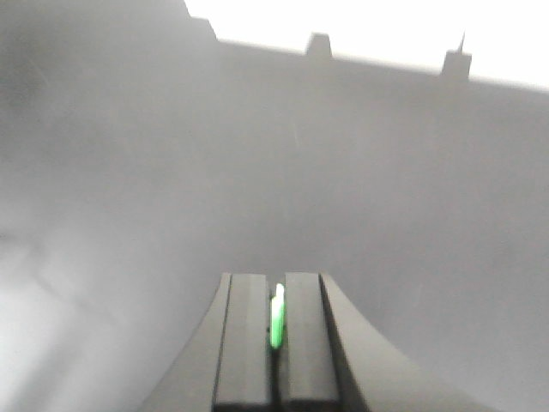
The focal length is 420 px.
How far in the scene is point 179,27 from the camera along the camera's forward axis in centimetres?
61.2

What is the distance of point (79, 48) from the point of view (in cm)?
61.9

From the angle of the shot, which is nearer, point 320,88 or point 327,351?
point 327,351

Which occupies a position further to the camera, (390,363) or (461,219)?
(461,219)

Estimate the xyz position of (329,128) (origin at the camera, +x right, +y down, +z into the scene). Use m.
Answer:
(0.060, -0.071, 0.467)

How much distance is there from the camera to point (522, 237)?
368 millimetres

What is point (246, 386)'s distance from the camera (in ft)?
0.246

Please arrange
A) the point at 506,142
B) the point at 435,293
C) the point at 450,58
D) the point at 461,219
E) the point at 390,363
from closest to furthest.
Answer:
the point at 390,363, the point at 435,293, the point at 461,219, the point at 506,142, the point at 450,58

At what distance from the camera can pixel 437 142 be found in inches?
17.15

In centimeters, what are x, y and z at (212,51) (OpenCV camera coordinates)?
(-8.5, -19.0, 57.0)

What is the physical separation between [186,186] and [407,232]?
0.749ft

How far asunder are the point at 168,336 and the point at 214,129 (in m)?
0.235

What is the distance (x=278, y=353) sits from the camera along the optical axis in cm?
8.8

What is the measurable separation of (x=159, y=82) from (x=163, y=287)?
11.21 inches

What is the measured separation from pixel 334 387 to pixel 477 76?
47.1 centimetres

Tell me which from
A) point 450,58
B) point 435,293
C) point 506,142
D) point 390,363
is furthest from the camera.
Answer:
point 450,58

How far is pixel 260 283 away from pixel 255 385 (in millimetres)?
35

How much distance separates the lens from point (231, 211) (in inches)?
16.79

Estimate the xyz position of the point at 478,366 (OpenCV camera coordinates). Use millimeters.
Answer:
(152, 130, 320)

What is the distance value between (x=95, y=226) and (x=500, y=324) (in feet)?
1.258

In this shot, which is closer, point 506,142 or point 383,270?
point 383,270

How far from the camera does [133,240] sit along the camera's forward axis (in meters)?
0.425

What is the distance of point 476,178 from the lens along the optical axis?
0.406 m
